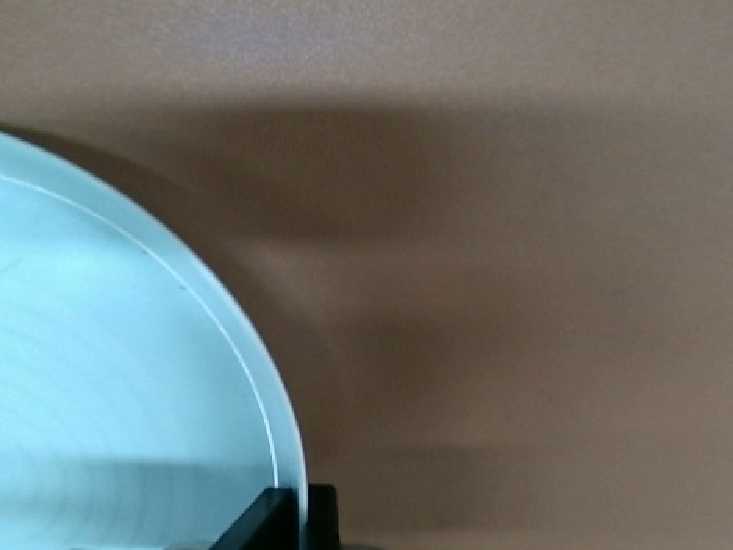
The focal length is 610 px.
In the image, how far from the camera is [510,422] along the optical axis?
0.162 meters

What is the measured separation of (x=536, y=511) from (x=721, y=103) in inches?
4.51

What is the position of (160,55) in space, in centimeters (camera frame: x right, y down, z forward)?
(-4.4, -4.7, 12.9)

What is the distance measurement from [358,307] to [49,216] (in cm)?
7.4

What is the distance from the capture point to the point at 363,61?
0.435 feet

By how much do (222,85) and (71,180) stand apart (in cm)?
3.8

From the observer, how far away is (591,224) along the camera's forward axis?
0.147m

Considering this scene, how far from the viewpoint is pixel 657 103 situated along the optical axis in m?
0.140

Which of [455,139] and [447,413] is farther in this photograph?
[447,413]

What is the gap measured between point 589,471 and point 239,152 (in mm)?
127

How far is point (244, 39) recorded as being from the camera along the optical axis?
129mm

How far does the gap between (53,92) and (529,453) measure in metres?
0.147

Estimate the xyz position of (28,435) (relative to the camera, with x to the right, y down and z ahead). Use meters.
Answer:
(-0.086, 0.041, 0.147)

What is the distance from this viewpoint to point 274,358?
0.151 metres

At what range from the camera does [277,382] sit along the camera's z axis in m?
0.143

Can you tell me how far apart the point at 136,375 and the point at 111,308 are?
0.71 inches

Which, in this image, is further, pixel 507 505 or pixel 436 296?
pixel 507 505

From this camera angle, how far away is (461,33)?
133 millimetres

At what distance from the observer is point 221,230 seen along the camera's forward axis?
0.462 feet

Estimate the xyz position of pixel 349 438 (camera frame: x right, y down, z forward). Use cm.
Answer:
(-0.5, 4.4, 15.9)
